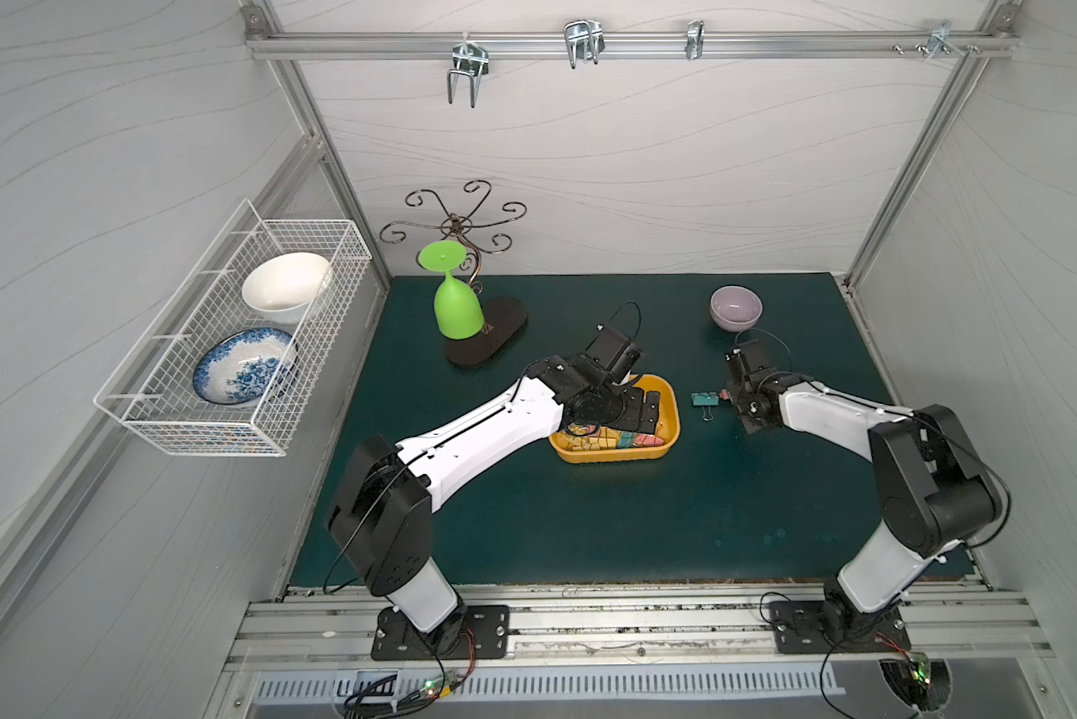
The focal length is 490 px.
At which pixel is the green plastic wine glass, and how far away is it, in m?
(459, 314), 0.870 m
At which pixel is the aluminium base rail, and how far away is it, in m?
(505, 624), 0.749 m
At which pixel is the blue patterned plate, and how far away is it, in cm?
(238, 366), 65.9 cm
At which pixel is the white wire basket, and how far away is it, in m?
(244, 348), 0.658 m
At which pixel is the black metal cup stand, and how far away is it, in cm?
(503, 318), 113.9 cm
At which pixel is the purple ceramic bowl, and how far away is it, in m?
(735, 308), 1.147 m
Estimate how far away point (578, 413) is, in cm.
59.5
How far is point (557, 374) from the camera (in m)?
0.596
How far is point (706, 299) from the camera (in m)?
1.122
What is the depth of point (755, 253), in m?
1.226
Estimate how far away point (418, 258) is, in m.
0.800
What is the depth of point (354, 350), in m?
1.093
